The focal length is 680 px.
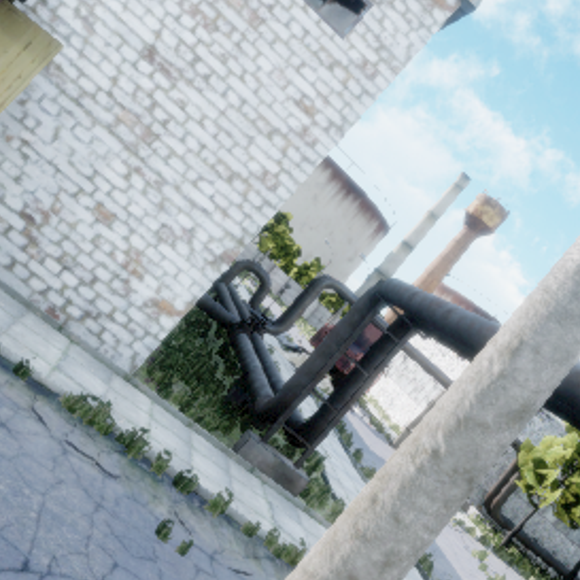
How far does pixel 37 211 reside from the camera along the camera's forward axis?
46.7 ft

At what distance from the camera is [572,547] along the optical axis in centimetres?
4357

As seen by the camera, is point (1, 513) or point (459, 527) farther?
point (459, 527)

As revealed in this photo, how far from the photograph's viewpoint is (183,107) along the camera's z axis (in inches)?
564

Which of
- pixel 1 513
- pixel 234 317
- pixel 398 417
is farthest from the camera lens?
pixel 398 417

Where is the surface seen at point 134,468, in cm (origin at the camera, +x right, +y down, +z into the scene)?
(-232, 275, 1098)

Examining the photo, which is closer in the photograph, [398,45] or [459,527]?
[398,45]

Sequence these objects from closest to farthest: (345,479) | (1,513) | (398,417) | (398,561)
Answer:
(398,561), (1,513), (345,479), (398,417)

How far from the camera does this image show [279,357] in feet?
126

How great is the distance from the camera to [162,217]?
14.6m

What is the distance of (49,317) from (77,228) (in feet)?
6.12

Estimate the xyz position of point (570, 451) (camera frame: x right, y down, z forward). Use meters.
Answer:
(15.05, 8.57, 34.83)

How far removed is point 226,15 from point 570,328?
41.9 feet

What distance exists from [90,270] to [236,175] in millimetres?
3593

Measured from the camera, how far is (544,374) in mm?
3106

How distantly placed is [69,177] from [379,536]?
12540mm

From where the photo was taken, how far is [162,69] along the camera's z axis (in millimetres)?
14142

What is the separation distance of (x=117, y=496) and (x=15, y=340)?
12.4 feet

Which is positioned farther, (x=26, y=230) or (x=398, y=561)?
(x=26, y=230)

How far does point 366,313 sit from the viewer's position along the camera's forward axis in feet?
51.6

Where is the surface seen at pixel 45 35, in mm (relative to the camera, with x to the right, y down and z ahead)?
(-4126, -4425, 12242)

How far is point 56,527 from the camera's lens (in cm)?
802

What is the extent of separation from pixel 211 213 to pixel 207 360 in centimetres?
573
